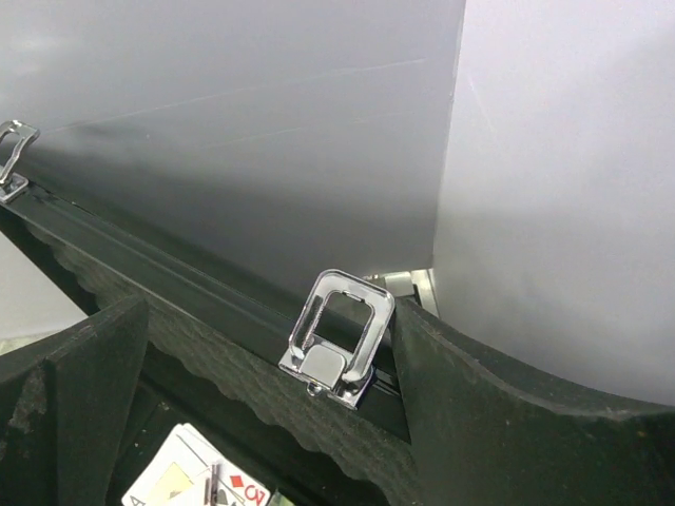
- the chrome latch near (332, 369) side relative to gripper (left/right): Right
